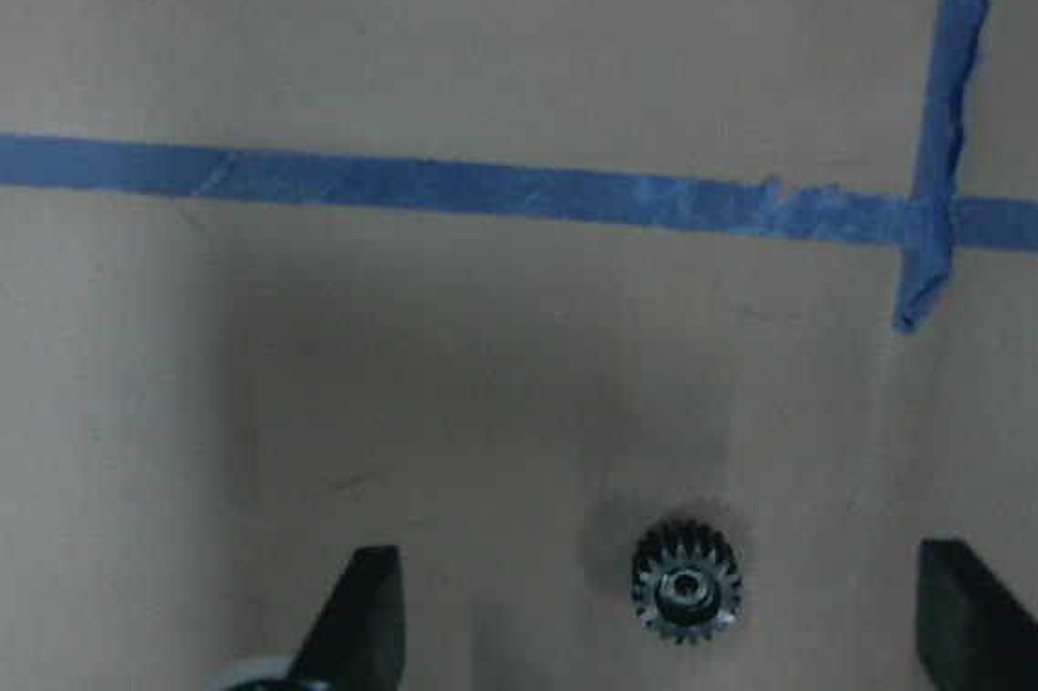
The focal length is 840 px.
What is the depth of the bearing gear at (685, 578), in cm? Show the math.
Real size ≈ 2.3 cm
Opposite edges: (685, 522), (685, 639)
Size in the image = 639 - 522 = 117 px
Depth = focal length · real size / size in the image = 840 · 2.3 / 117 = 16.5 cm
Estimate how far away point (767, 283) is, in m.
0.17
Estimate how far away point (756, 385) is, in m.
0.17
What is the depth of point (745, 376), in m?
0.17
